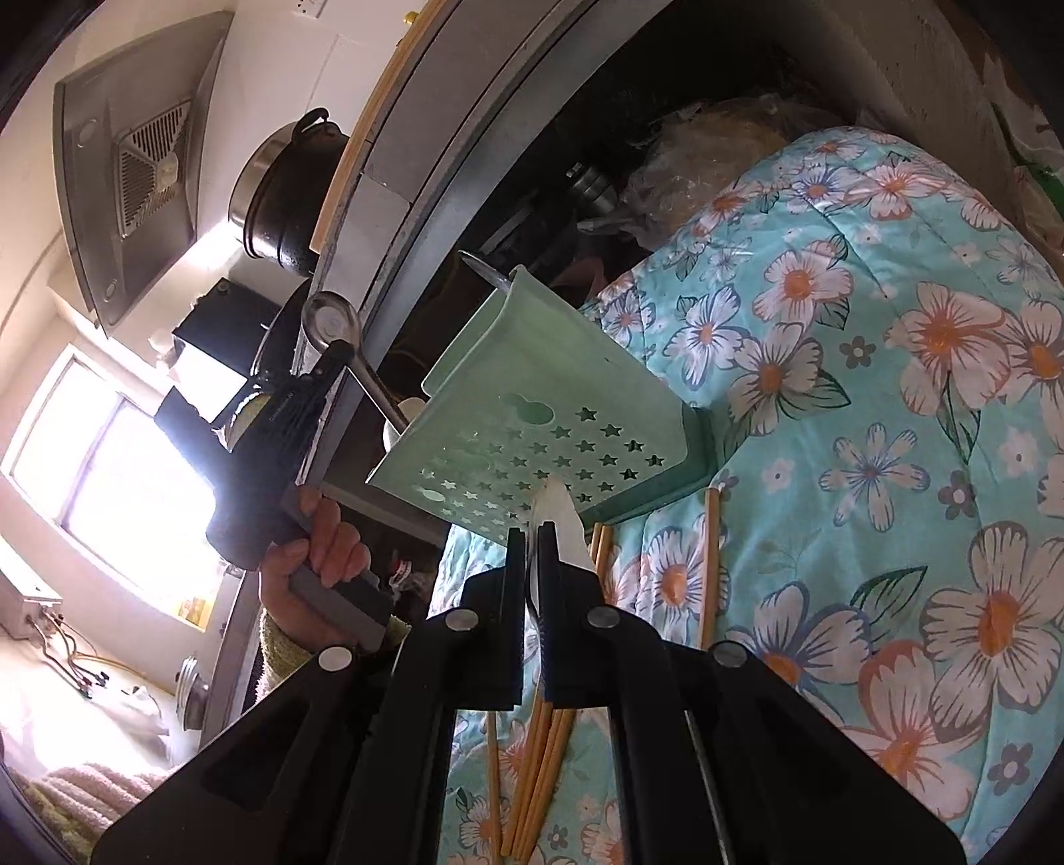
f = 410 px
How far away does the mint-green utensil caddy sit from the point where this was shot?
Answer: 0.183 m
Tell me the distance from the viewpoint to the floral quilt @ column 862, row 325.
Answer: 0.139 m
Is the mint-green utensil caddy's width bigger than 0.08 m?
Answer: yes
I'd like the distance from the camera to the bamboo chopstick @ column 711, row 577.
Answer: 0.164 m
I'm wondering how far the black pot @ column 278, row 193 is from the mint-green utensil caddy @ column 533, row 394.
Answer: 0.606 m
